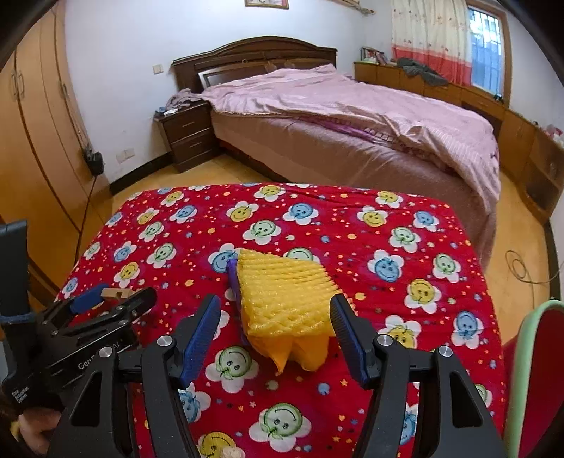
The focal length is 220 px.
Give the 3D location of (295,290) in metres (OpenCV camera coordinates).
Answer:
(0.012, 0.031, 0.135)

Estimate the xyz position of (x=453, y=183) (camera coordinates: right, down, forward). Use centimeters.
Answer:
(52.1, -17.1, 47.4)

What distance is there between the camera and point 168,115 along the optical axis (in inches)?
51.77

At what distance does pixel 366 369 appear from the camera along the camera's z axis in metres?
0.063

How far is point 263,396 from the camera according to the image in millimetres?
126

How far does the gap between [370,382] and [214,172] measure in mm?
1657

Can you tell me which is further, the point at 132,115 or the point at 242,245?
the point at 132,115

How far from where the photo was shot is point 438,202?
0.254 metres

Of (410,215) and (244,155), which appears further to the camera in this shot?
(244,155)

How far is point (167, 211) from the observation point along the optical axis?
0.972 feet

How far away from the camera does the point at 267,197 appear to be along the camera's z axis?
11.19 inches

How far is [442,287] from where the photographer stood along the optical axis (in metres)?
0.164

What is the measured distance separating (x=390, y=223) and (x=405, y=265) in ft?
0.205

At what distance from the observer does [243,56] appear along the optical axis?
1.549 metres

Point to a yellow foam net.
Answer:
[285, 296]

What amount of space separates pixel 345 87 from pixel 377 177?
1.319m

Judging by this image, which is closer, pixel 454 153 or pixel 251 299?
pixel 251 299

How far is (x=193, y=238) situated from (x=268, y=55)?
240.5 centimetres
